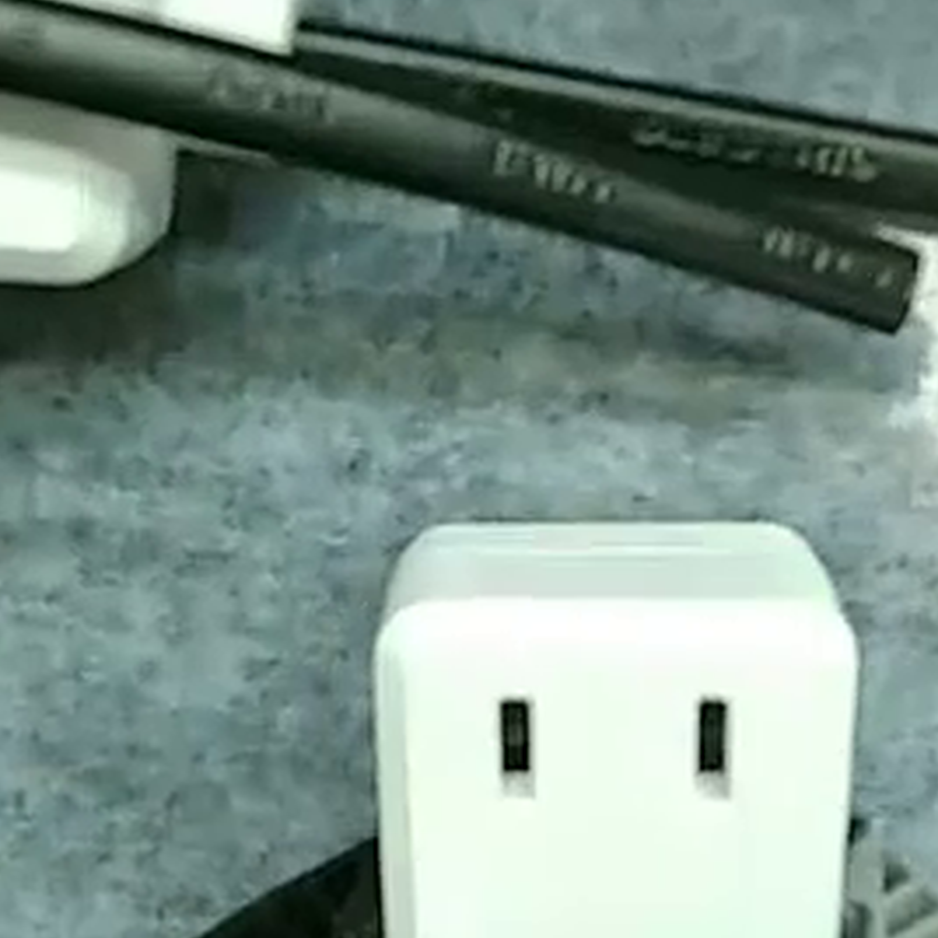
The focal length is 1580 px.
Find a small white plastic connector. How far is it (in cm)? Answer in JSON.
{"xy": [610, 701], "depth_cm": 9.8}
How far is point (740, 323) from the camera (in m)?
0.104
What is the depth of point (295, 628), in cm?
11.4
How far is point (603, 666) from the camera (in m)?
0.097
